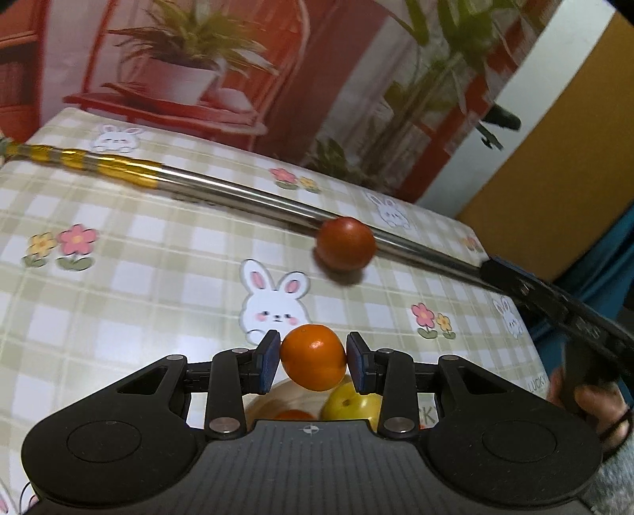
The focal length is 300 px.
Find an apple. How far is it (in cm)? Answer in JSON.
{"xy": [344, 405], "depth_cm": 19.4}
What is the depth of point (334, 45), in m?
0.44
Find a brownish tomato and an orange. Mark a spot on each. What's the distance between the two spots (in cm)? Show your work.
Brownish tomato: pixel (346, 245), depth ≈ 29.9 cm
Orange: pixel (311, 351), depth ≈ 13.3 cm
Gap across the image ≈ 7.0 cm
Depth gap = 29.9 − 13.3 = 16.6 cm
Total distance = √(gap across the image² + depth gap²) = √(7.0² + 16.6²) = 18.0 cm
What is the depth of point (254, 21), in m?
0.37
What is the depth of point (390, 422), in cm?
6.0
